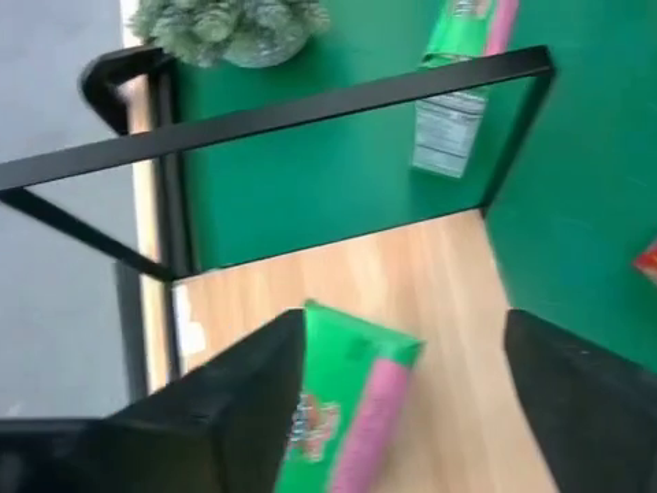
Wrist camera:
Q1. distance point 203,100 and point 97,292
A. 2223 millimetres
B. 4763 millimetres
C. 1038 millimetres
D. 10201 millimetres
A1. C. 1038 millimetres

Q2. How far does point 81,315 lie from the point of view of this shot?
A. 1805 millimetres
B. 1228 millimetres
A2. B. 1228 millimetres

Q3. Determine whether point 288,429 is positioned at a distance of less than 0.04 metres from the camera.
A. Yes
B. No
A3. B. No

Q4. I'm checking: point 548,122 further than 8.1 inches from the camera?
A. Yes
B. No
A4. A. Yes

